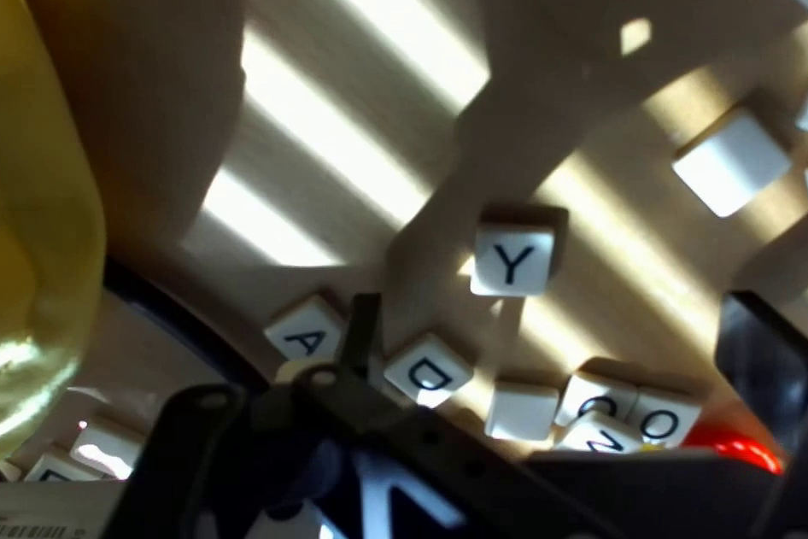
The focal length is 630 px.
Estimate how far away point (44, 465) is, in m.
0.195
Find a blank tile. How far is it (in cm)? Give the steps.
Pixel: (521, 411)
Edge pixels: (490, 408), (553, 417)
Apparent size = sqrt((553 - 490)^2 + (417 - 408)^2) = 64 px
Real size ≈ 1.8 cm
Depth = focal length * real size / apparent size = 630 * 1.8 / 64 = 17.7 cm
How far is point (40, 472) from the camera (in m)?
0.195
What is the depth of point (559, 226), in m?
0.152
